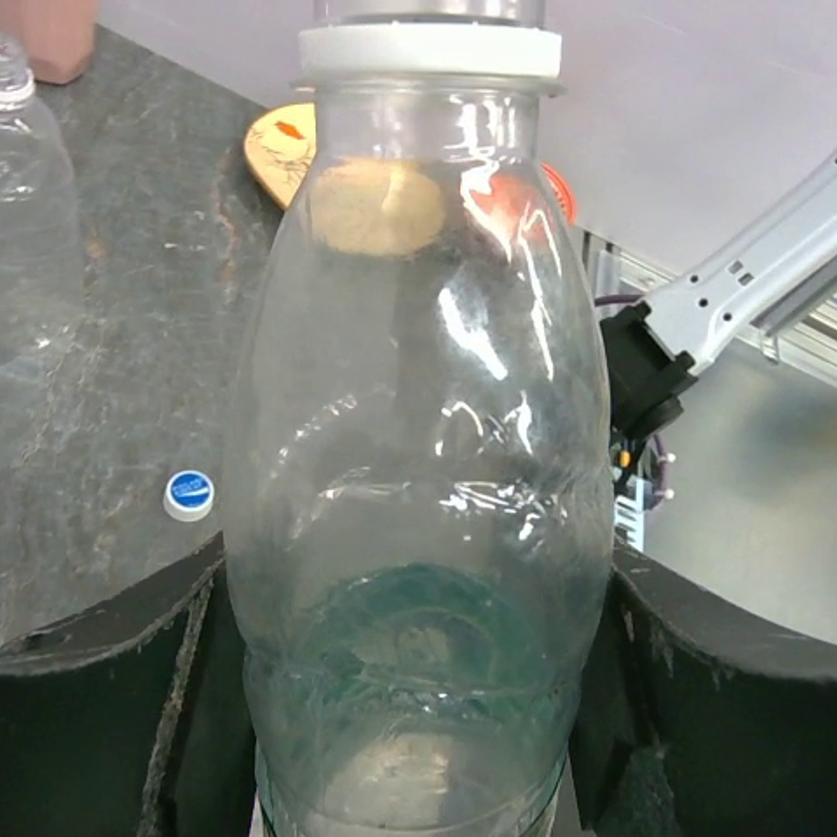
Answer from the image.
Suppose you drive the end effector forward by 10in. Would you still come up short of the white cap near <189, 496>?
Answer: nope
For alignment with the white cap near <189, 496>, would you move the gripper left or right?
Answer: left
